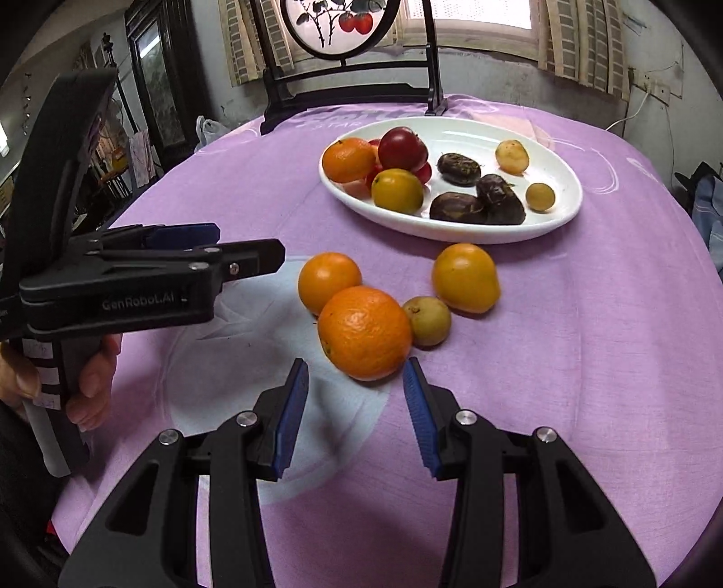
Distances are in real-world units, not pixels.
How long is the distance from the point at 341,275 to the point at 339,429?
0.079m

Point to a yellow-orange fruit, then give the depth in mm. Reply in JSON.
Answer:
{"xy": [465, 277], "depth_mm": 138}

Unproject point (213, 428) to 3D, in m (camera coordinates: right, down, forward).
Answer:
(-0.082, 0.074, 0.128)

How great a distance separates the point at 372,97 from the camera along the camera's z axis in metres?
0.427

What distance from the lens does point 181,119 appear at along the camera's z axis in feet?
3.590

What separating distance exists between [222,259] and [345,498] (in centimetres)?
12.0

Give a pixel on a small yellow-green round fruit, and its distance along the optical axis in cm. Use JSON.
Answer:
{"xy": [427, 320], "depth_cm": 13.1}

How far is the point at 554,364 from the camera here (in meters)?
0.122

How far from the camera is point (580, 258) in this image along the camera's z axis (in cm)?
16.2

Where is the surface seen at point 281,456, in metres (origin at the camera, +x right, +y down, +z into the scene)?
(-0.022, 0.045, 0.067)

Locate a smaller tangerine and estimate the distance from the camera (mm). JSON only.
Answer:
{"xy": [329, 281], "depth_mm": 148}

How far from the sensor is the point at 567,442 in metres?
0.094

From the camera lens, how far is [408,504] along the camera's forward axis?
0.096 metres

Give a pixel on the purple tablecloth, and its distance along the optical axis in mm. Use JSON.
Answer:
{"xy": [587, 362], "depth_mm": 116}

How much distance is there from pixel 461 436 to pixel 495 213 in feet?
0.507

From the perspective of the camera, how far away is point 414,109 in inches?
16.85

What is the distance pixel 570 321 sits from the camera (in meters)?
0.135

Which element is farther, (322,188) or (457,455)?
(322,188)

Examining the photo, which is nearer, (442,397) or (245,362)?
(442,397)

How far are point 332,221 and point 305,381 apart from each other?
0.151 meters

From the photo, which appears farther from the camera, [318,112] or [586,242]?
[318,112]

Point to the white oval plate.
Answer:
(561, 212)
